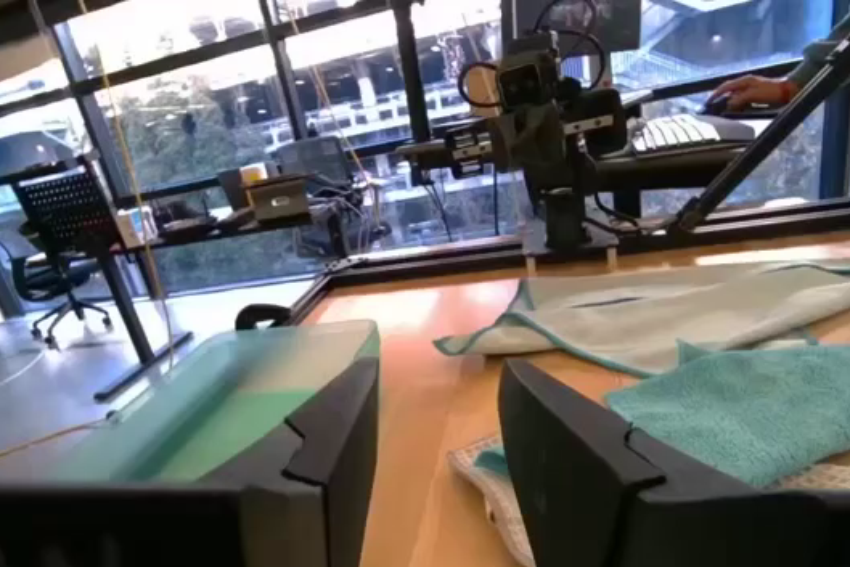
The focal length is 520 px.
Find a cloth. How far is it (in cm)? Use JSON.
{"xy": [611, 318], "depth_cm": 51.4}
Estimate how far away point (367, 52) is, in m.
2.418
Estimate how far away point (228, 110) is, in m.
2.675
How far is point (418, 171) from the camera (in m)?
0.619
